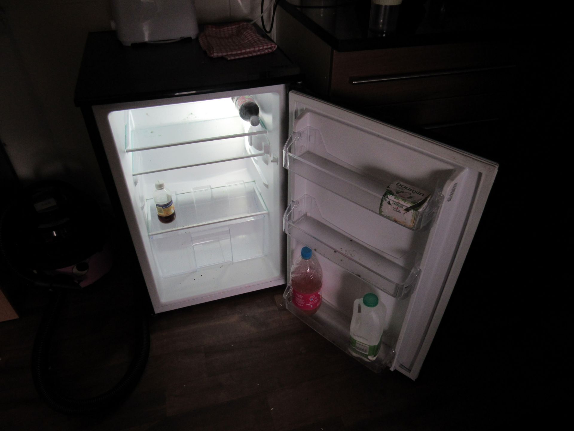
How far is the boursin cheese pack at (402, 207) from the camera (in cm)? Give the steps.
Opposite edges: (383, 194), (422, 212)
Actual size ≈ 10.2 cm
Size in the image = √((422 - 383)² + (212 - 194)²) = 43 px
Focal length ≈ 420 px
Distance = focal length × actual size / size in the image = 420 × 10.2 / 43 = 99.6 cm
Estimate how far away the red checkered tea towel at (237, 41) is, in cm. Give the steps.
Opposite edges: (201, 48), (272, 41)
Actual size ≈ 23.8 cm
Size in the image = √((272 - 201)² + (48 - 41)²) = 71 px
Distance = focal length × actual size / size in the image = 420 × 23.8 / 71 = 140.8 cm
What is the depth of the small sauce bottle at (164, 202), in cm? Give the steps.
Opposite edges: (158, 181), (168, 223)
Actual size ≈ 15.4 cm
Size in the image = √((168 - 158)² + (223 - 181)²) = 43 px
Distance = focal length × actual size / size in the image = 420 × 15.4 / 43 = 150.4 cm
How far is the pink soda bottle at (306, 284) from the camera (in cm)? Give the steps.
Opposite edges: (306, 246), (306, 313)
Actual size ≈ 24.7 cm
Size in the image = 313 - 246 = 67 px
Distance = focal length × actual size / size in the image = 420 × 24.7 / 67 = 154.8 cm
